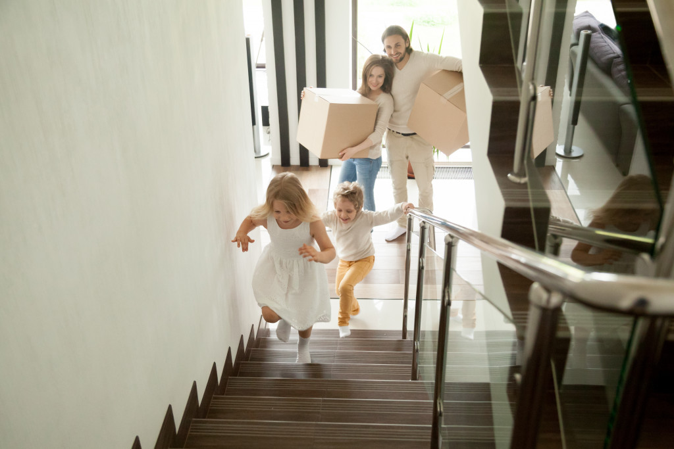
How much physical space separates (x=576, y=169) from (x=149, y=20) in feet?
5.09

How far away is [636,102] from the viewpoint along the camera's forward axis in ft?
4.89

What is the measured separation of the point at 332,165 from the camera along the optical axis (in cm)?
588

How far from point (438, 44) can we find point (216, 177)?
3553mm

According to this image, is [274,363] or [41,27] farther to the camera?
[274,363]

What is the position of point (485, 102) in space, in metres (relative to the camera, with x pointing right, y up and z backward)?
(0.57, 0.47, -2.04)

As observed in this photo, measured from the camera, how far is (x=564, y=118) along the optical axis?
2.13 meters

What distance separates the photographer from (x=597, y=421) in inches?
42.3

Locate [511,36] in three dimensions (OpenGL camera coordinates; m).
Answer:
(0.68, 0.74, -2.07)

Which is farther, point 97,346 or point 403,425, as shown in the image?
point 403,425

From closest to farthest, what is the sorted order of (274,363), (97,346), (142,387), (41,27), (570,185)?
1. (41,27)
2. (97,346)
3. (142,387)
4. (570,185)
5. (274,363)

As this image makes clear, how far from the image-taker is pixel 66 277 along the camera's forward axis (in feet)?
3.76

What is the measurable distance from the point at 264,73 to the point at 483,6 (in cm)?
496

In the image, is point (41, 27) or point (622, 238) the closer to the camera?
point (41, 27)

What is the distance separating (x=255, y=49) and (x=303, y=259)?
3955 millimetres

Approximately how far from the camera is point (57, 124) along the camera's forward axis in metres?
1.11

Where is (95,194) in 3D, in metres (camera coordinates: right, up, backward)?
(-0.58, 0.07, -1.27)

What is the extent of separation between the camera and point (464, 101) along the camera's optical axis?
3.39 meters

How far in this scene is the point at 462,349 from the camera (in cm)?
155

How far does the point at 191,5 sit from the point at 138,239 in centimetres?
105

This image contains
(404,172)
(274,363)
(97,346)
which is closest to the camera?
(97,346)

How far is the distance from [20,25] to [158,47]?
73 cm

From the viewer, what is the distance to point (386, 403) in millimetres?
2258
